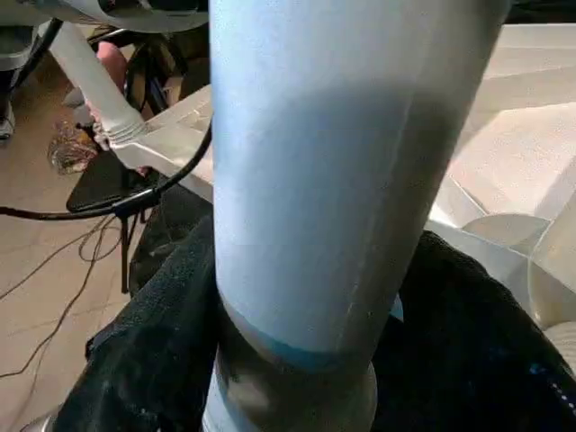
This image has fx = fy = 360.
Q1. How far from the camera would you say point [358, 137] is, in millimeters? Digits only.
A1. 46

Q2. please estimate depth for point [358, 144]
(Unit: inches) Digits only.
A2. 1.8

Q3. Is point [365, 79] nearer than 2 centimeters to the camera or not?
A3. No

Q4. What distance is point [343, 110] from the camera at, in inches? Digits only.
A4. 1.7

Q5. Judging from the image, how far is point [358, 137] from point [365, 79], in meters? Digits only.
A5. 0.007

